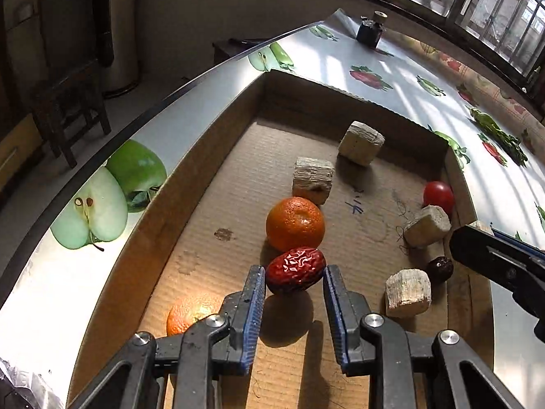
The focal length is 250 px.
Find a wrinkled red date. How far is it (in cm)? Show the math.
Position in the image: (296, 268)
Edge pixels: (291, 249), (299, 290)
Apparent size = √((299 − 291)² + (290 − 249)²) = 42 px
Actual size ≈ 2.1 cm
Distance = focal length × actual size / apparent size = 250 × 2.1 / 42 = 12.5 cm
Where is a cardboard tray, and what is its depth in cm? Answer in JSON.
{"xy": [164, 192], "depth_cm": 11.7}
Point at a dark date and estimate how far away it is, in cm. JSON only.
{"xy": [440, 268], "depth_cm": 15.1}
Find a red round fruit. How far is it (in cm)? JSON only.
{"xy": [438, 195], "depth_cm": 18.5}
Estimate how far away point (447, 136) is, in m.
0.311
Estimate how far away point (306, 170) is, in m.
0.152
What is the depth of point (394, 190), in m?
0.204
